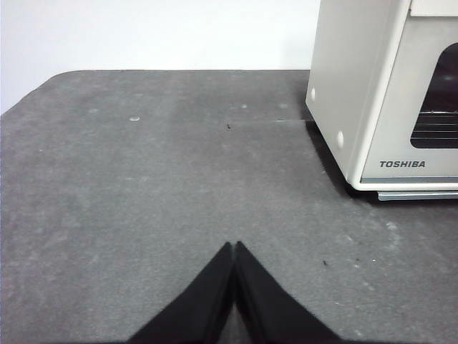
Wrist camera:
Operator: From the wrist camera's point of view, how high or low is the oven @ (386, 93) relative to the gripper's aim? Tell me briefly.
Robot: A correction of 1.6 inches up.
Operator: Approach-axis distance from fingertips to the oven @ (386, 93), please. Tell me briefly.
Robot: About 5.9 inches, forward only.
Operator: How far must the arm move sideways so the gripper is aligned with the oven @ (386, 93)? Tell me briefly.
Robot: Roughly 4.5 inches right for the oven @ (386, 93).
